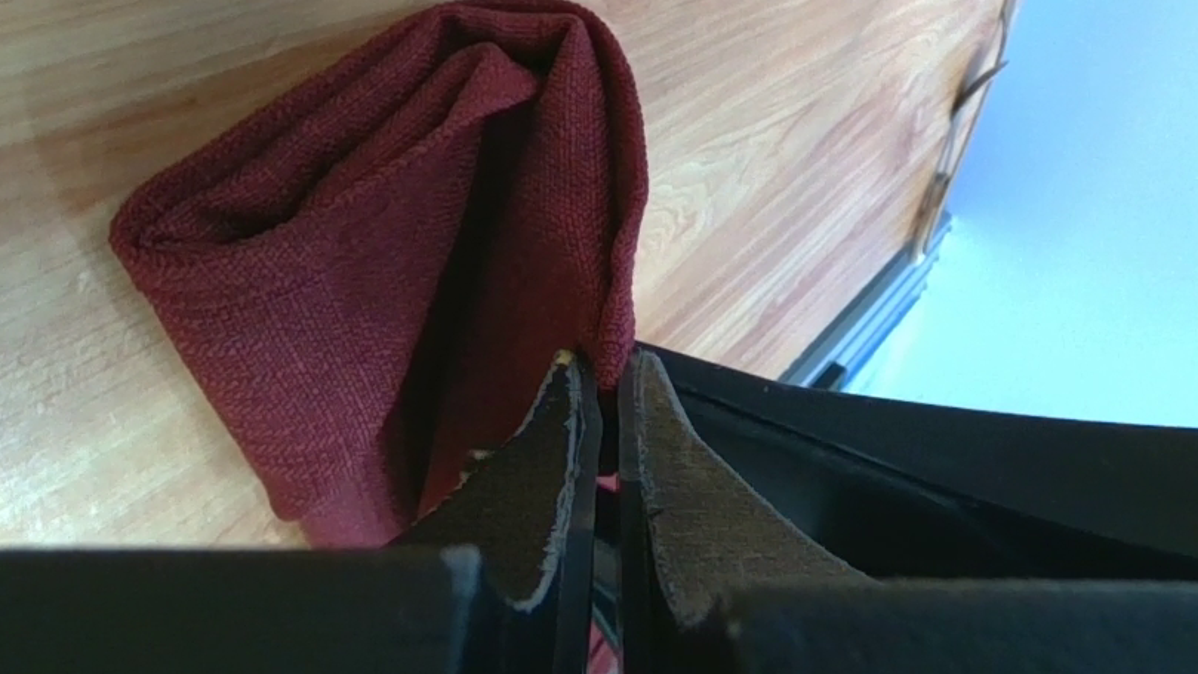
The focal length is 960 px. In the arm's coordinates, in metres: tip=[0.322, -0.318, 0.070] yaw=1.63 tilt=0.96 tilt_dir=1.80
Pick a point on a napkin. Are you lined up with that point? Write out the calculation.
Napkin: at (387, 206)
Going straight down, the gripper lands at: (444, 279)
Offset right in the image ≈ -0.007 m
Offset up in the image ≈ 0.020 m
Image right, in the arm's axes = (cos(yaw), sin(yaw)) = (cos(1.63), sin(1.63)) = (-0.059, 0.998)
Image up, in the arm's axes = (-sin(yaw), cos(yaw)) = (-0.998, -0.059)
Move = offset right * image right + offset up * image up = -0.007 * (-0.059, 0.998) + 0.020 * (-0.998, -0.059) = (-0.020, -0.008) m
Target = tip + move = (0.322, -0.318) + (-0.020, -0.008) = (0.302, -0.326) m
Length of the move = sqrt((-0.020)^2 + (-0.008)^2) = 0.022 m
Lined up (within 0.02 m)? 0.022 >= 0.02, so no
